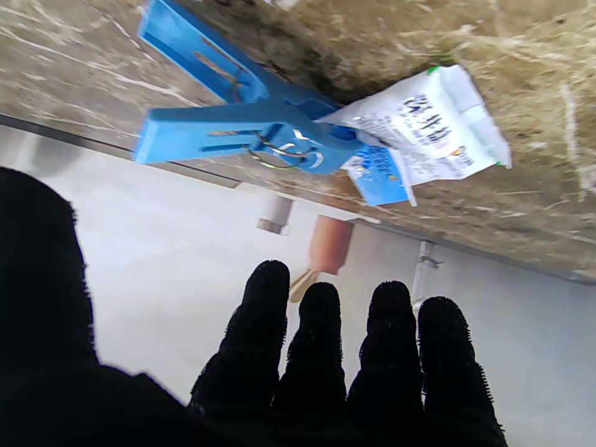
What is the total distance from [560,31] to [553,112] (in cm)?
6.0

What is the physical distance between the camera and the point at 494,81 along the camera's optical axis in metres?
0.179

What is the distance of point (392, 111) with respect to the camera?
194 mm

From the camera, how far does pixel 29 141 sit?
637mm

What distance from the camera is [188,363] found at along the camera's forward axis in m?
0.567

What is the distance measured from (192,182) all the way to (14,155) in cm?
34.8

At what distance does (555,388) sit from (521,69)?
0.641 meters

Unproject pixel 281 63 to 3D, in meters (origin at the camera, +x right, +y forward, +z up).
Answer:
(-0.011, 0.215, 0.101)

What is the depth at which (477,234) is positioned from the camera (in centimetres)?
43.9

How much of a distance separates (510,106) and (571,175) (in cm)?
9.5

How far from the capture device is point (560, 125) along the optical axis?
0.197 meters

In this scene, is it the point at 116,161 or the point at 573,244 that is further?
the point at 116,161

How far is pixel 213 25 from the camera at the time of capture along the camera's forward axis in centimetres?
19.8

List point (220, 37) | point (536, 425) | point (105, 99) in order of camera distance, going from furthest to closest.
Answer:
1. point (536, 425)
2. point (105, 99)
3. point (220, 37)

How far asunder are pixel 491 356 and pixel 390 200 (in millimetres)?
476

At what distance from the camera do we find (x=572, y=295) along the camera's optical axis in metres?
0.630

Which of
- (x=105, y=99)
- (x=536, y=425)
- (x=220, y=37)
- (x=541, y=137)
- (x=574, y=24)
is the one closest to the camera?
(x=574, y=24)

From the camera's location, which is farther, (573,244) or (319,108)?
(573,244)

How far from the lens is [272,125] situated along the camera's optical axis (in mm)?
180

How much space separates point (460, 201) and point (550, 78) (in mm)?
193

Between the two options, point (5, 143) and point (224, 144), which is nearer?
point (224, 144)

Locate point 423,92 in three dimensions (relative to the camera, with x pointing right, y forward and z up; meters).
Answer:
(0.066, 0.182, 0.069)

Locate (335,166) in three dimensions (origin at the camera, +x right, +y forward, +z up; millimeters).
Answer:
(25, 228, 38)
